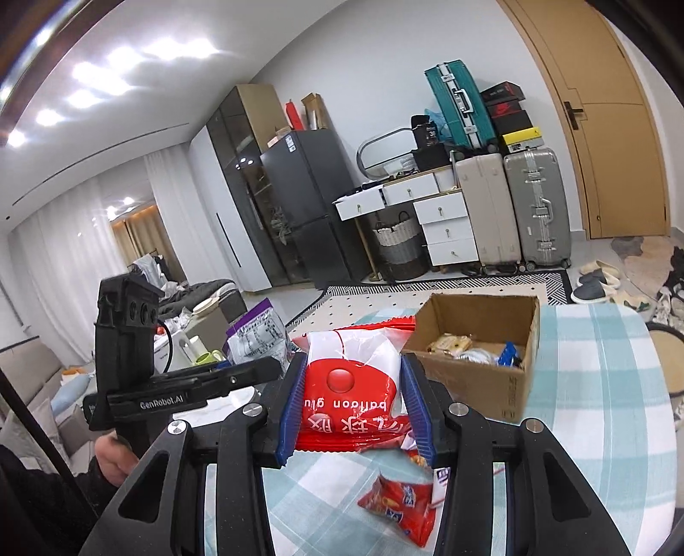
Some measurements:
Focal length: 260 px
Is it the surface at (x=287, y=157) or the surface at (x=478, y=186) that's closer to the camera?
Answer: Going with the surface at (x=478, y=186).
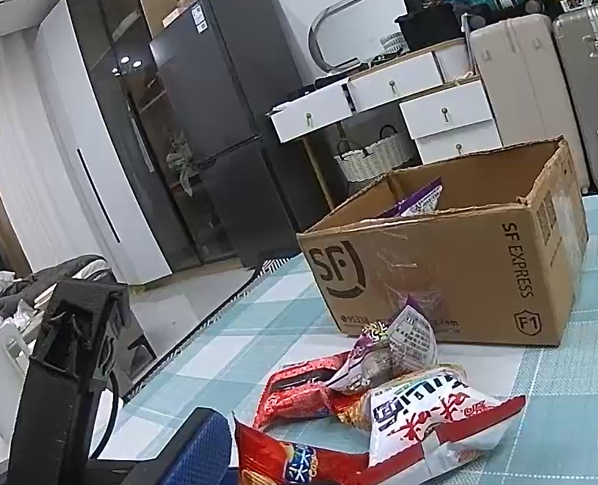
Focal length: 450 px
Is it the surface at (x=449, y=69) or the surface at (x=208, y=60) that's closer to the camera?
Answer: Going with the surface at (x=449, y=69).
